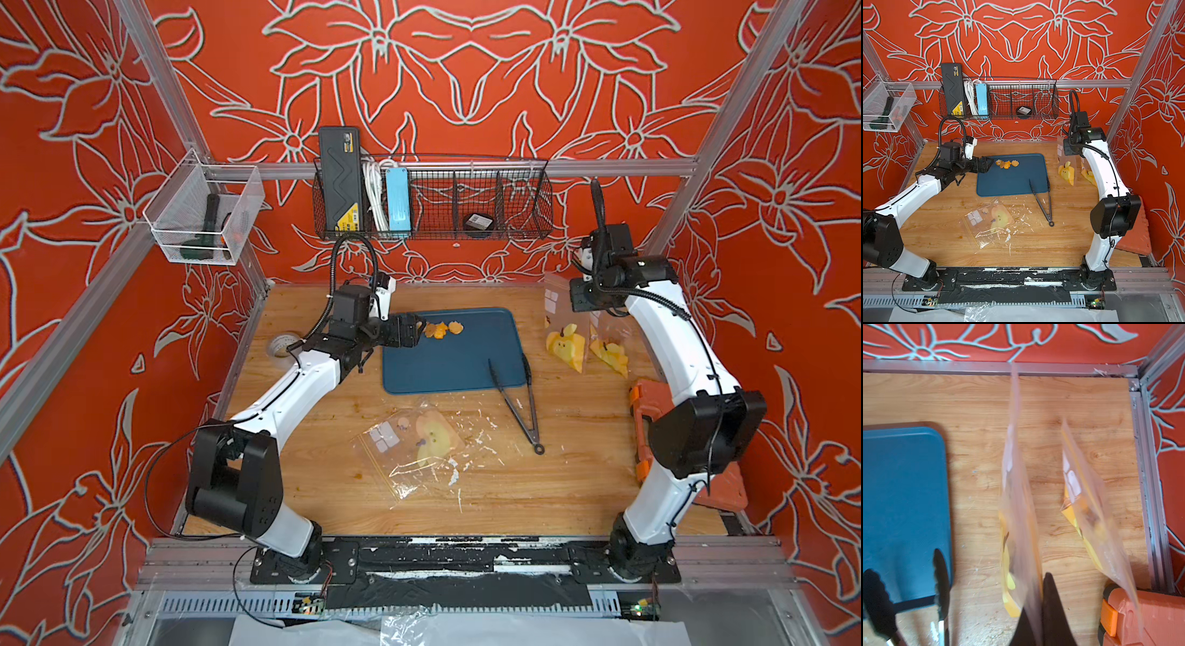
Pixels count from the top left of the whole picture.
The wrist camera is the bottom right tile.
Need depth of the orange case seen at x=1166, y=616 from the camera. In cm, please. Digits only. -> 25.4
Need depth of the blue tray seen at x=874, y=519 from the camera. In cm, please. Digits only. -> 32.0
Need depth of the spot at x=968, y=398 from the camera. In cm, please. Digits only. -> 34.8
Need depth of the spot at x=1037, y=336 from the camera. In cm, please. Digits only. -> 31.9
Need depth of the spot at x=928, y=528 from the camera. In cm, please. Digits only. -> 31.9
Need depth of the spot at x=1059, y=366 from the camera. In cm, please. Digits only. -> 36.3
